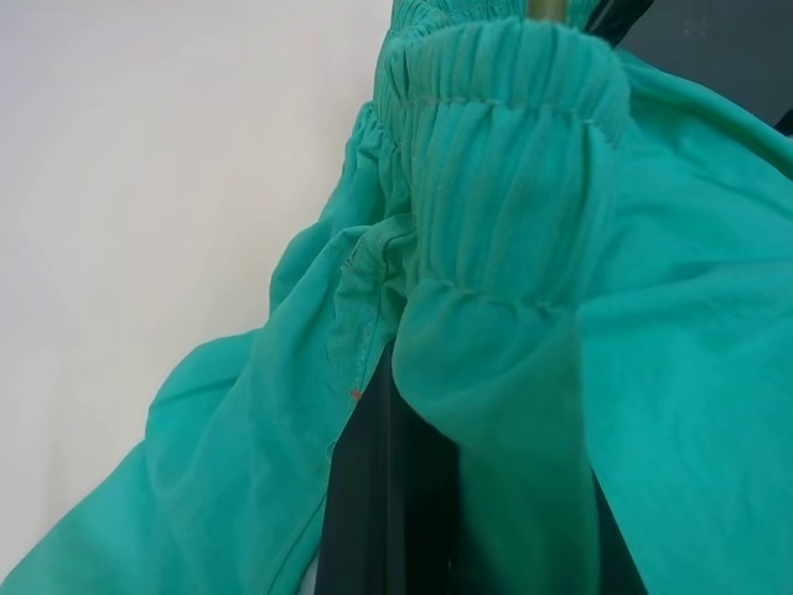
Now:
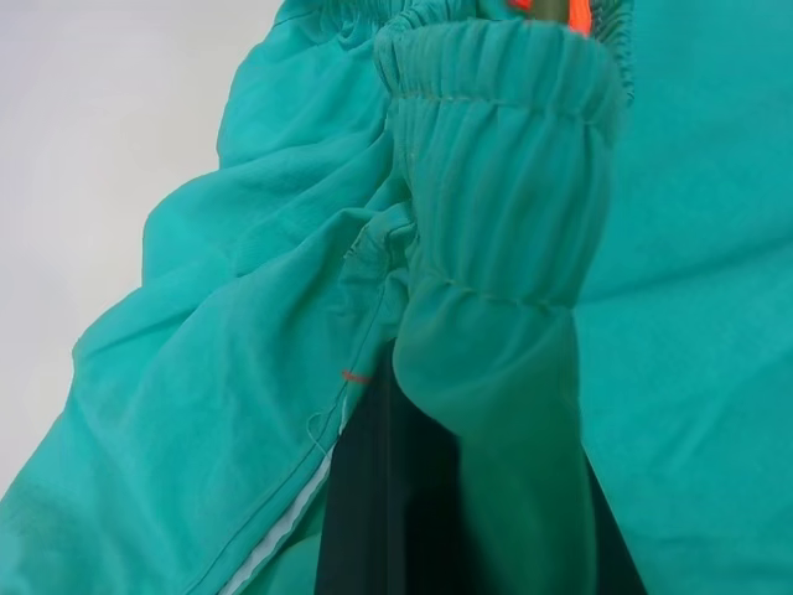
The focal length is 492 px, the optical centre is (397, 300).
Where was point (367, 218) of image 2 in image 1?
moved
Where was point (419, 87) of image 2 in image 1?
moved
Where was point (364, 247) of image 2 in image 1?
moved
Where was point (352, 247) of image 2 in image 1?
moved
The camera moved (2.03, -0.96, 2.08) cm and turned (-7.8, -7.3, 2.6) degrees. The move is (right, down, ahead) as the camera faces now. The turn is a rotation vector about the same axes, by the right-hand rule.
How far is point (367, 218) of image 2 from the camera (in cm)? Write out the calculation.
Match in image 1: it moved, so can't triangulate
Depth by eye ≈ 10.0 cm
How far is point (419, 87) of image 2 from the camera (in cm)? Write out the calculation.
Match in image 1: it moved, so can't triangulate
Depth by eye ≈ 6.7 cm
